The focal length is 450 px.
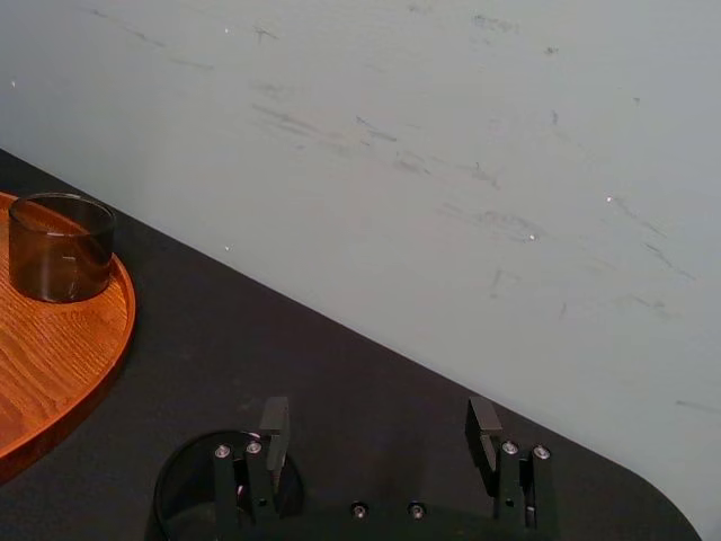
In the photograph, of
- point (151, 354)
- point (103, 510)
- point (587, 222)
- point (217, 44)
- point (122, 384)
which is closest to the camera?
point (103, 510)

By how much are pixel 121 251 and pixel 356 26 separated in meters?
0.29

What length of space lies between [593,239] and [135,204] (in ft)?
1.50

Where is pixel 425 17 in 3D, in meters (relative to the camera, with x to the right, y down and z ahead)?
(0.049, -0.203, 0.343)

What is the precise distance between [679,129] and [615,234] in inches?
3.37

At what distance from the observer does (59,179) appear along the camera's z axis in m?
0.50

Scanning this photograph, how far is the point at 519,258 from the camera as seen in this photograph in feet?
1.25

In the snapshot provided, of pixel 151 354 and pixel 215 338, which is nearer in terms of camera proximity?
pixel 151 354

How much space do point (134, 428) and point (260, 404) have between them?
8.3 cm

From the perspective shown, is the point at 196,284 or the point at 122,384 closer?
the point at 122,384

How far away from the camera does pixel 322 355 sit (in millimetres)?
392

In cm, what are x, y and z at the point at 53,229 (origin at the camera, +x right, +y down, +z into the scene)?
(-23.8, -3.7, 33.8)

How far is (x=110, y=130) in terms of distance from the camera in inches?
18.26

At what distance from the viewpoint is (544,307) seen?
388mm

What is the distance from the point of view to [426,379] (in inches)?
16.35

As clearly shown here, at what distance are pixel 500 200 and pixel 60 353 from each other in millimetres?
345

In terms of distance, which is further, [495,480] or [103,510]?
[103,510]

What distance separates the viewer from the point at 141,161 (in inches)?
18.30

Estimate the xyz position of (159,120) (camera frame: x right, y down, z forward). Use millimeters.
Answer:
(-205, -159, 443)

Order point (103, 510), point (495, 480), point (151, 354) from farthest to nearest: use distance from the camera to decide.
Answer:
point (151, 354)
point (103, 510)
point (495, 480)

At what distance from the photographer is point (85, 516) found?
21.7 centimetres

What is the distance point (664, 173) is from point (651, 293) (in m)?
0.10

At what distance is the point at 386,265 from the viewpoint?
420 millimetres
